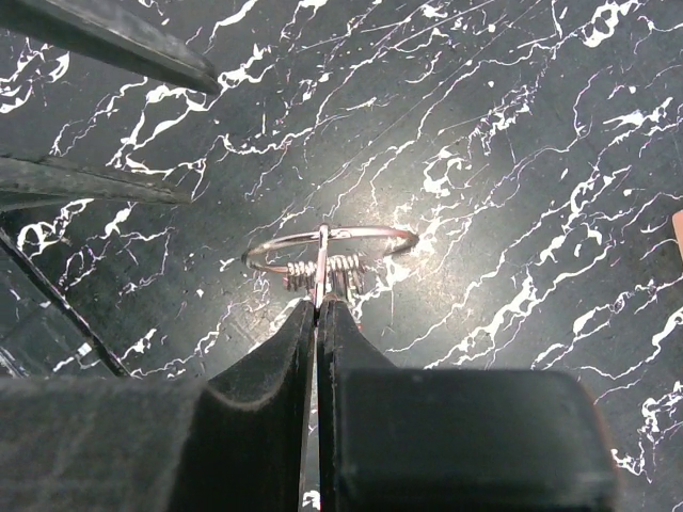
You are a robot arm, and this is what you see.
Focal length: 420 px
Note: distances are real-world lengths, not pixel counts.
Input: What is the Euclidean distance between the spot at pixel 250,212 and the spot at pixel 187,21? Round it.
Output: Around 18 cm.
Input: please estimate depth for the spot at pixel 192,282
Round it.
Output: Around 37 cm.
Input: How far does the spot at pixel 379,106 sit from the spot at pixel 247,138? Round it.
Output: Around 12 cm.
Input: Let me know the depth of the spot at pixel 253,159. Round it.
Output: Around 37 cm.
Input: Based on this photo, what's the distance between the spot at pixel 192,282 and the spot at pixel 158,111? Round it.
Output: Around 15 cm.
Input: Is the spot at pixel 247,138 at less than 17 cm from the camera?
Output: No.
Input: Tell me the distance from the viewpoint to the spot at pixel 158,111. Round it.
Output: Around 37 cm.
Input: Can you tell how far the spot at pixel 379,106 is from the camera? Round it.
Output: Around 37 cm.
